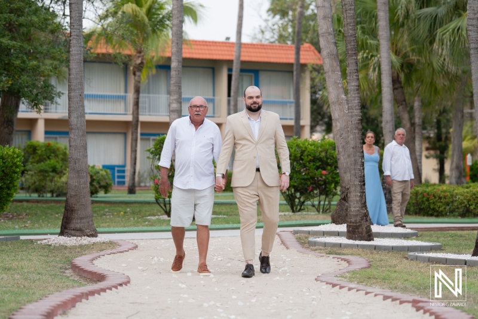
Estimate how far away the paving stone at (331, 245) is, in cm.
1024.2
